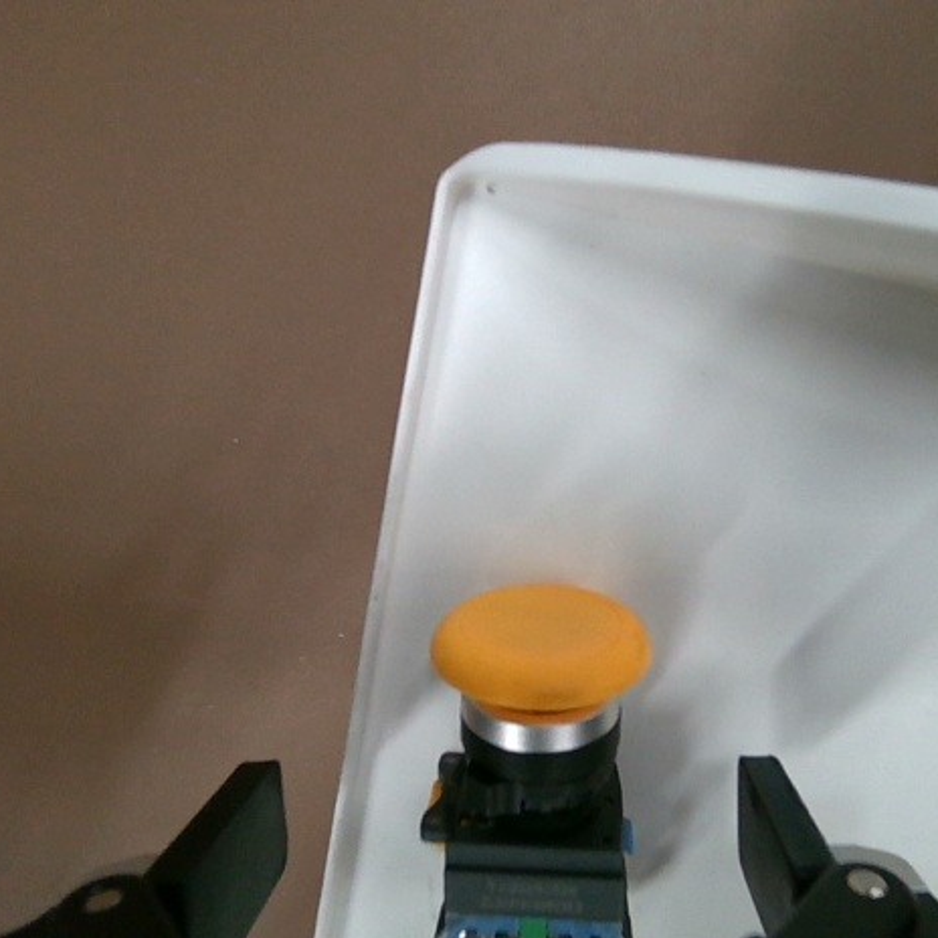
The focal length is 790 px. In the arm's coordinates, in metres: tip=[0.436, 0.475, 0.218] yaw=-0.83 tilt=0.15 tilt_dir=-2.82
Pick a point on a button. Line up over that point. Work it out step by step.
Button: pixel (540, 712)
Going straight down, the gripper lands at: (511, 773)
Gap right in the image ~ 0.007 m
Gap up in the image ~ 0.018 m
Image right, in the arm's axes = (cos(yaw), sin(yaw)) = (cos(-0.83), sin(-0.83)) = (0.675, -0.738)
Image up, in the arm's axes = (-sin(yaw), cos(yaw)) = (0.738, 0.675)
Move = gap right * image right + gap up * image up = 0.007 * (0.675, -0.738) + 0.018 * (0.738, 0.675) = (0.018, 0.007) m
New position = tip + move = (0.436, 0.475) + (0.018, 0.007) = (0.454, 0.482) m
Distance to move = sqrt(0.018**2 + 0.007**2) = 0.019 m
Lined up to begin with (within 0.02 m)? 0.019 < 0.02, so yes
